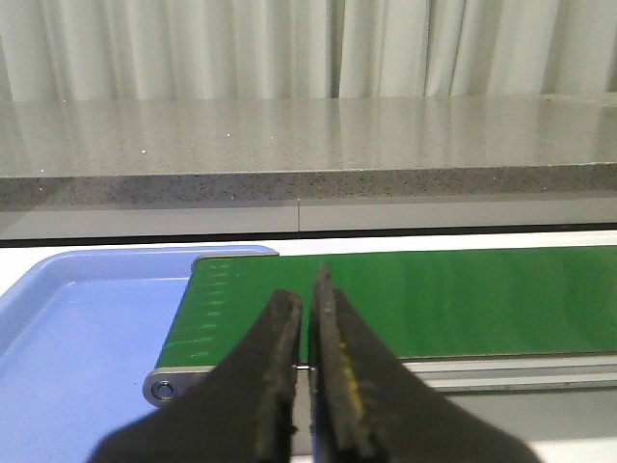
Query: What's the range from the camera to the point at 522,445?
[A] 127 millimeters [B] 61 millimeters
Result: [B] 61 millimeters
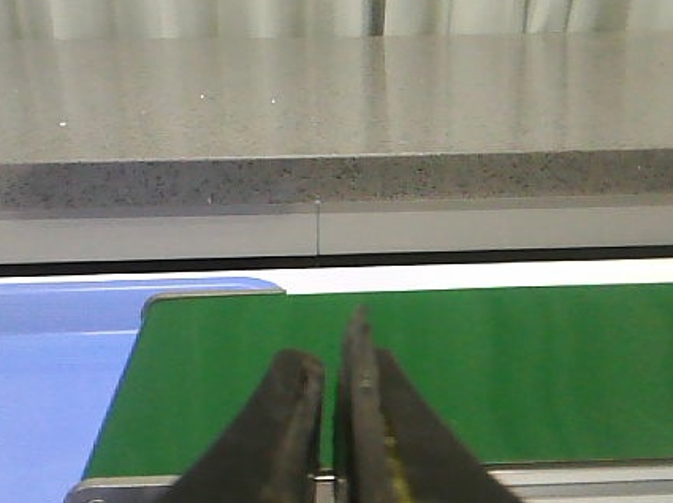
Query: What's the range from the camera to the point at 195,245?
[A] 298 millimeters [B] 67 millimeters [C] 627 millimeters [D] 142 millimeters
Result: [C] 627 millimeters
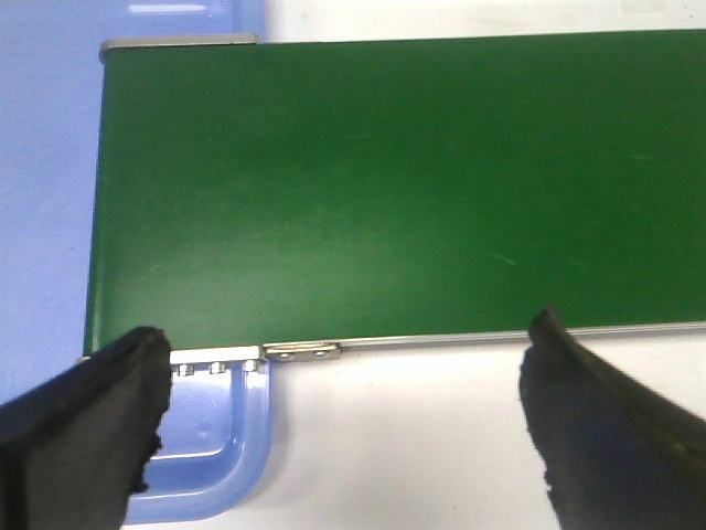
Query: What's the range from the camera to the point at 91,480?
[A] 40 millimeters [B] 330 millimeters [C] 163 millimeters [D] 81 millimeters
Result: [D] 81 millimeters
